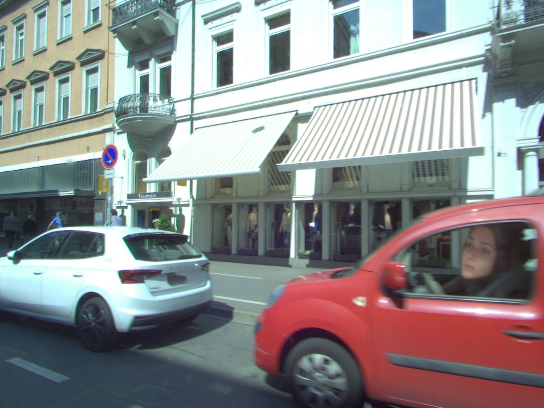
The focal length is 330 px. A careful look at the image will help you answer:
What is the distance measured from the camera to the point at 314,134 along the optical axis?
366 inches

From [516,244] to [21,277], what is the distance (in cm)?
618

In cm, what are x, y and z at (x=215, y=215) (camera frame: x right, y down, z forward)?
(-224, 45, 1315)

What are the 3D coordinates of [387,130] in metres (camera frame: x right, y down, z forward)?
(2.81, -1.71, 8.10)

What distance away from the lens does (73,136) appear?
17580 millimetres

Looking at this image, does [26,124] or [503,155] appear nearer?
[503,155]

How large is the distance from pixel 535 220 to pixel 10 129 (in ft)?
88.7

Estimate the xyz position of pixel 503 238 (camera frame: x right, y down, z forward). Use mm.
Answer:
(2275, 322, 3249)

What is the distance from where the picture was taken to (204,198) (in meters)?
13.0

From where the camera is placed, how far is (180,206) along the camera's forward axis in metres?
13.6

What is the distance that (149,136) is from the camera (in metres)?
14.5

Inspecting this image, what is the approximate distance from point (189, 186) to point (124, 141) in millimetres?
4588

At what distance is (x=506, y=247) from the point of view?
3218mm

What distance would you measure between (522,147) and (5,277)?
10644 millimetres

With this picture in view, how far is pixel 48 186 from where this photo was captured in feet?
61.2

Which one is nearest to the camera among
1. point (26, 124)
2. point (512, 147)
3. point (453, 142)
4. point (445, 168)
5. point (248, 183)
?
point (453, 142)

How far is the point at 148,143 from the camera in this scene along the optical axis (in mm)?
14707

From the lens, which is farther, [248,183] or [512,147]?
[248,183]

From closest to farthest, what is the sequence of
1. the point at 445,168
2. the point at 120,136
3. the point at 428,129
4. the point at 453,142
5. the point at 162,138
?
1. the point at 453,142
2. the point at 428,129
3. the point at 445,168
4. the point at 162,138
5. the point at 120,136

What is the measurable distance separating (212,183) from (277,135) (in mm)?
4013

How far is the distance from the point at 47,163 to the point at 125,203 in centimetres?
683

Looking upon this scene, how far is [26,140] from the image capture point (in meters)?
20.3

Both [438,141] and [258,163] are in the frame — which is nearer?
[438,141]
